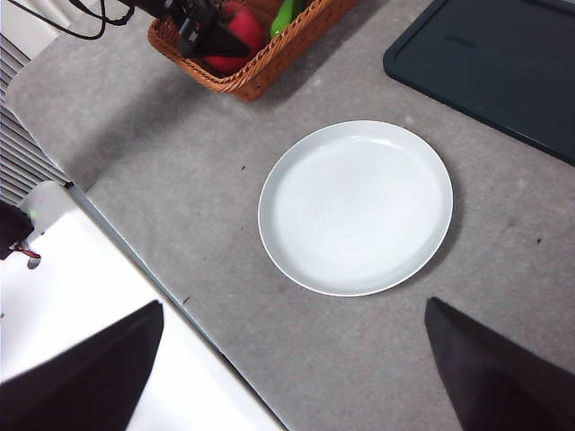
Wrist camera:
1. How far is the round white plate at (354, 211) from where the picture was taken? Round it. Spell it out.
Forty centimetres.
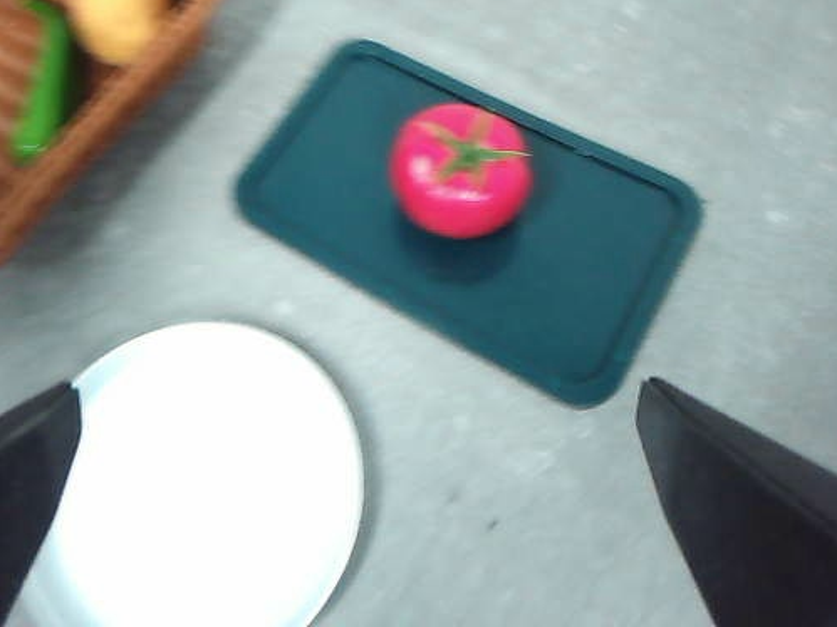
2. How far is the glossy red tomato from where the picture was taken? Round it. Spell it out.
Forty-two centimetres.
